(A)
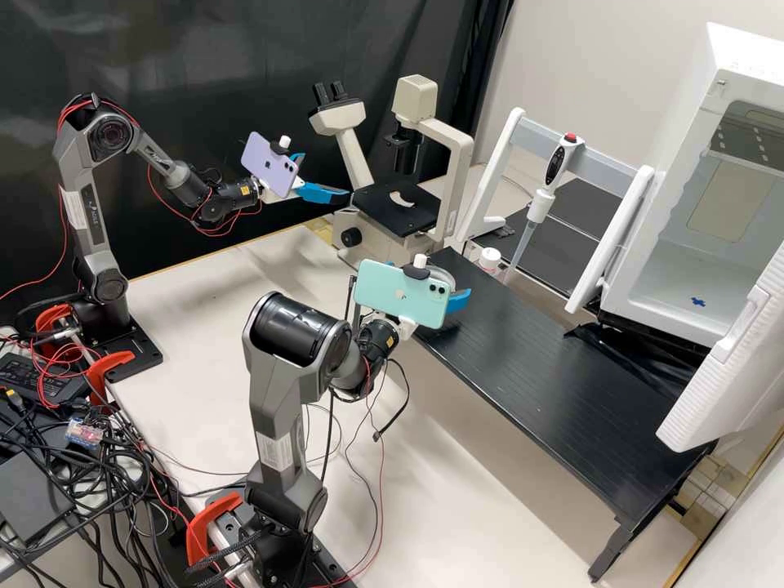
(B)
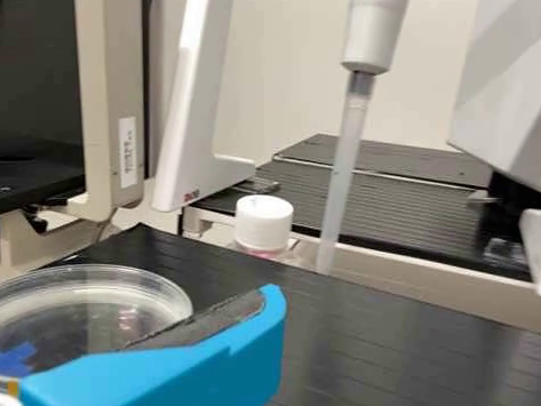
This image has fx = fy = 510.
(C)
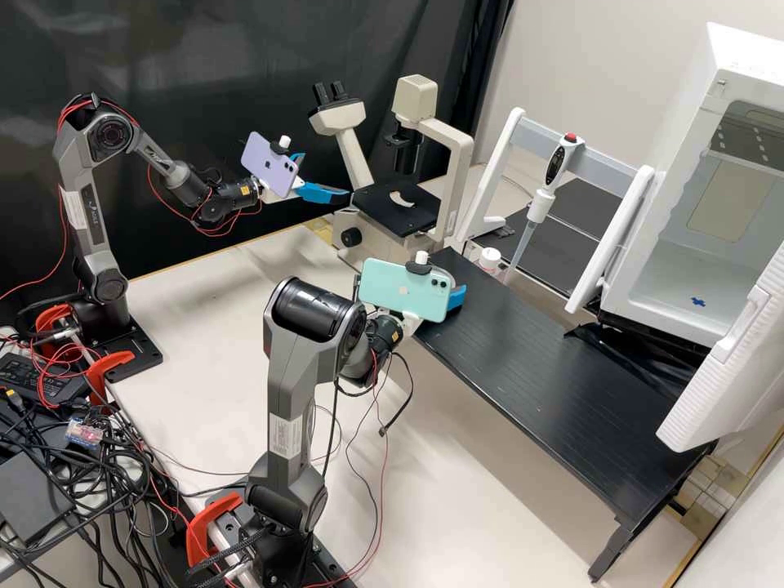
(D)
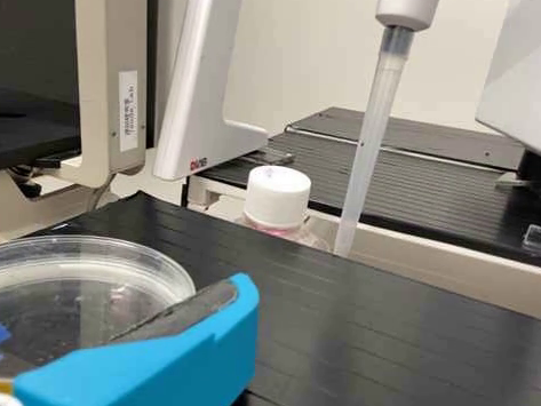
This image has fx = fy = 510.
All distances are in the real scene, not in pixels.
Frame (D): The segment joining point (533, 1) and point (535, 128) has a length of 12 cm.
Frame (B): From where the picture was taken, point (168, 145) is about 36 cm away.
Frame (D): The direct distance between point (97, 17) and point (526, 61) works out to 33 cm.
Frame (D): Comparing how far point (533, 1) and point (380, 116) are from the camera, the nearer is point (380, 116).
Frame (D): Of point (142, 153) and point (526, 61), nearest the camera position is point (142, 153).
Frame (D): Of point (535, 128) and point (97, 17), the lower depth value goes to point (97, 17).
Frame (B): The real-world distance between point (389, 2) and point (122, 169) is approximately 20 cm.
